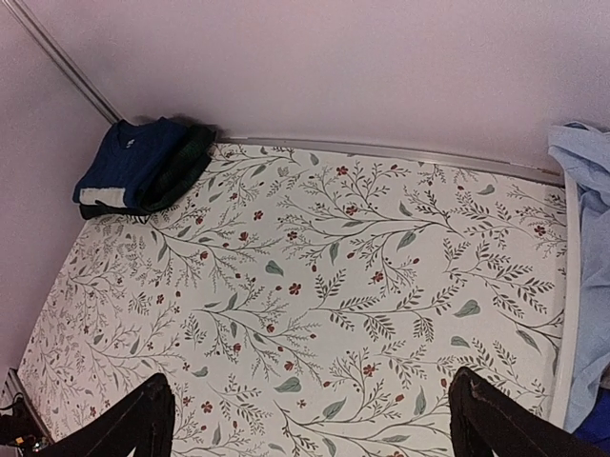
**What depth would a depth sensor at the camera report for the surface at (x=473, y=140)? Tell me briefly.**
0.409 m.

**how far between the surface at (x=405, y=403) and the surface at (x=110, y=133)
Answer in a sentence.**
The distance is about 0.767 m.

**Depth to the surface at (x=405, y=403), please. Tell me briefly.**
0.302 m from the camera.

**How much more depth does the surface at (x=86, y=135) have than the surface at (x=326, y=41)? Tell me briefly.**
0.324 m more distance.

